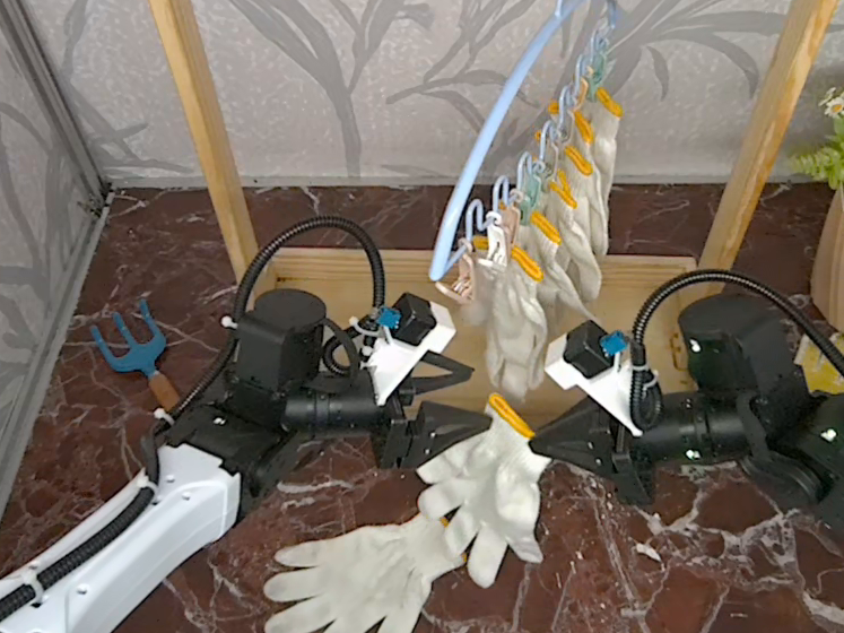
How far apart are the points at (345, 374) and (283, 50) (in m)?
0.561
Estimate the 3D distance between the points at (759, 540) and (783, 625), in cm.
8.7
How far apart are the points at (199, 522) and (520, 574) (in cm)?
42.1
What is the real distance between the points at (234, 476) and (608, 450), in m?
0.285
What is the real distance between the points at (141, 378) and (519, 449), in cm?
52.6
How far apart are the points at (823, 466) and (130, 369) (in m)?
0.808
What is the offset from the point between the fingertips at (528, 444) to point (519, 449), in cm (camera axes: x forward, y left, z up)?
0.9, 0.7, -0.6
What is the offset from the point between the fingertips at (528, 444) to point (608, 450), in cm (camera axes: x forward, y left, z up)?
-5.3, -5.9, 0.7
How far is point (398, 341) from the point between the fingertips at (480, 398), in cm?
12.6
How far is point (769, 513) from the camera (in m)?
0.916
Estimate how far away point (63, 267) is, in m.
1.189
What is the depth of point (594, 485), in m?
0.934
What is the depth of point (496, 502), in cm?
74.6
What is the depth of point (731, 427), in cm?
61.6
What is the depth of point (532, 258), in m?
0.729
